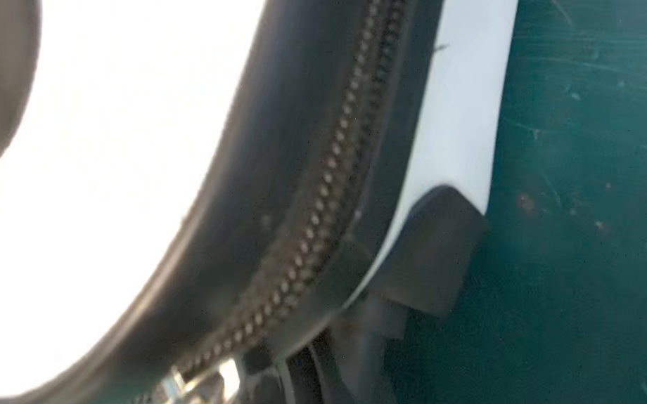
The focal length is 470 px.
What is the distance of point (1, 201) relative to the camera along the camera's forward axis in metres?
0.073

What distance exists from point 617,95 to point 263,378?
5.47 inches

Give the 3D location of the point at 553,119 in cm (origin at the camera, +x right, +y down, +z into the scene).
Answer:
(7.3, -2.7, 17.2)

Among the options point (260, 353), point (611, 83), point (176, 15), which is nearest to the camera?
point (176, 15)

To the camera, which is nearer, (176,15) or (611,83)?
(176,15)

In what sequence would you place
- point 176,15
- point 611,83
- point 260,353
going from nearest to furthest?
point 176,15 → point 260,353 → point 611,83

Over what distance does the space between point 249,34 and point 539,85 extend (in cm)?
14.0

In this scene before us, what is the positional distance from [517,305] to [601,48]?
8.3cm

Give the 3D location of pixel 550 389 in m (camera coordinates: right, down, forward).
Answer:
(0.061, 0.048, 0.154)

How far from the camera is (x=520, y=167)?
17.2 centimetres

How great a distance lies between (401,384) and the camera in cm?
17.4

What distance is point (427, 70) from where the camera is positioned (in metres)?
0.088

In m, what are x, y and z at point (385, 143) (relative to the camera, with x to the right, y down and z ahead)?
(0.010, -0.010, 0.082)

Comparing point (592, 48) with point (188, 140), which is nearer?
point (188, 140)

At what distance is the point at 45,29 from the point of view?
0.066 m

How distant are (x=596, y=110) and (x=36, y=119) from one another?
163 millimetres

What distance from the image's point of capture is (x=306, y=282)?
0.081 m

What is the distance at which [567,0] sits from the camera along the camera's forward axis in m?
0.179

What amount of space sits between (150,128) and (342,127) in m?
0.030

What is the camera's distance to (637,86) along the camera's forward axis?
16.2 cm

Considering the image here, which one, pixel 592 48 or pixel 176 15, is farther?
pixel 592 48

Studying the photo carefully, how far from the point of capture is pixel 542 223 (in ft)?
0.543

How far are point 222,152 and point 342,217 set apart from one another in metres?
0.024
